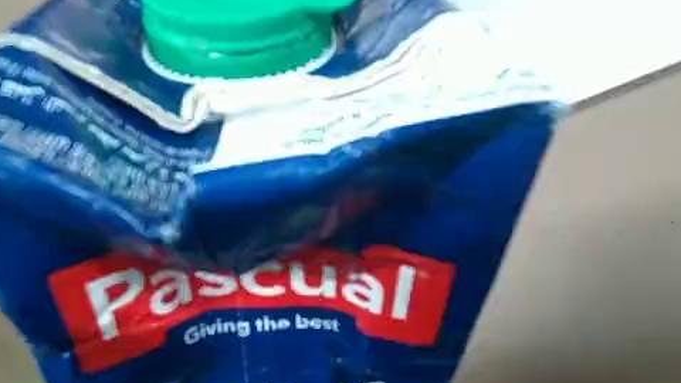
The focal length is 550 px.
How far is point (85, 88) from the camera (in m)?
0.07
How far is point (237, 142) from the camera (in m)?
0.07
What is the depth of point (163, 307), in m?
0.08
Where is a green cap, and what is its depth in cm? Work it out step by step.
Position in the image: (233, 14)
Endpoints: (144, 14), (332, 14)
Apparent size = 332 - 144 = 188 px
Real size ≈ 2.8 cm
Distance from the camera = focal length · real size / apparent size = 550 · 2.8 / 188 = 8.2 cm
